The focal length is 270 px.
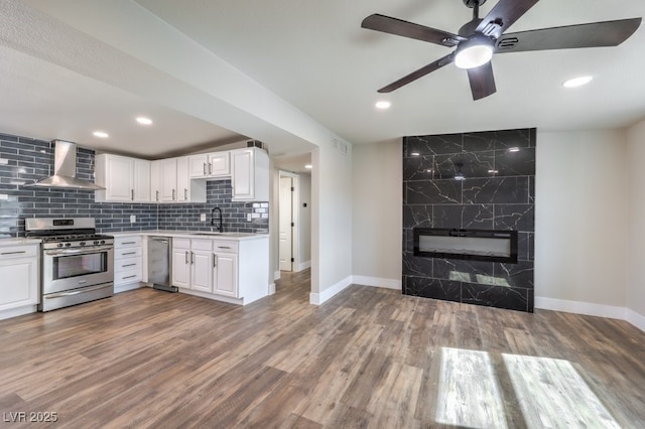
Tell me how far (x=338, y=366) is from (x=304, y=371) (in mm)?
284

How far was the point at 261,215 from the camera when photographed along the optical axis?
4348mm

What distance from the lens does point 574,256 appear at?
3619 mm

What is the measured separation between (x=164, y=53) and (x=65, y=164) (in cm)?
369

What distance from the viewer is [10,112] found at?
2875mm

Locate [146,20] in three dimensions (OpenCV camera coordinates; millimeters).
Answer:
(-1024, -1130, 1579)

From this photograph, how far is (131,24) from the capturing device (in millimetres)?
1513

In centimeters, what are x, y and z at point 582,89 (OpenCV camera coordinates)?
(234, -113, 245)

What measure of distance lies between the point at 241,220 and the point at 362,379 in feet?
10.3

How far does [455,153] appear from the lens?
3.93 metres

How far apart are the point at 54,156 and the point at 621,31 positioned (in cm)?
600

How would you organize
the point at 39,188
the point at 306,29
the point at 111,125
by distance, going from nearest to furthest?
the point at 306,29, the point at 111,125, the point at 39,188

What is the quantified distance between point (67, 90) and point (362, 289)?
4.28 meters

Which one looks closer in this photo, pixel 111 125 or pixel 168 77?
pixel 168 77

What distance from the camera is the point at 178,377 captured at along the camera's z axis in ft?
6.91

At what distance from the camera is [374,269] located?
4.69 meters

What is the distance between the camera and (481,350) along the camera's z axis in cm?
254

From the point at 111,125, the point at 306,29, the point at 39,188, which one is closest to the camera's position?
the point at 306,29

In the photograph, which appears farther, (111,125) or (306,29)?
(111,125)

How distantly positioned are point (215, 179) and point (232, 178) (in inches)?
31.1

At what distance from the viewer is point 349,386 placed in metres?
2.01

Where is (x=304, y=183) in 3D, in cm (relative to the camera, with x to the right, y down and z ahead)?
(-40, -70, 620)

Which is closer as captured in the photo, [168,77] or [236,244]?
[168,77]
